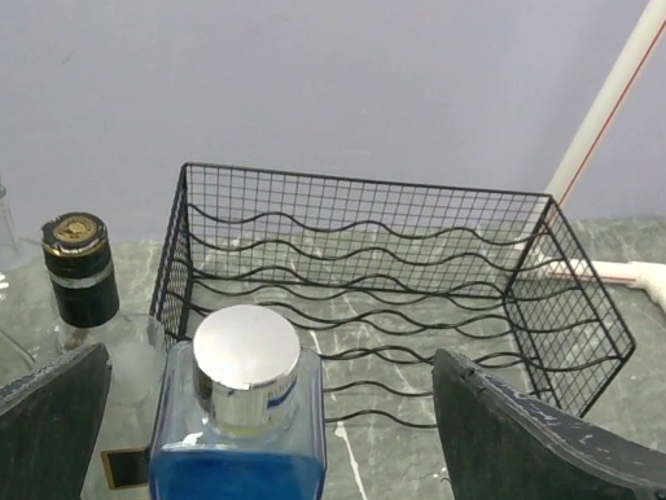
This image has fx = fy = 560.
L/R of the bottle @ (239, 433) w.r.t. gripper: Left
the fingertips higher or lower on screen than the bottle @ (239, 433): Higher
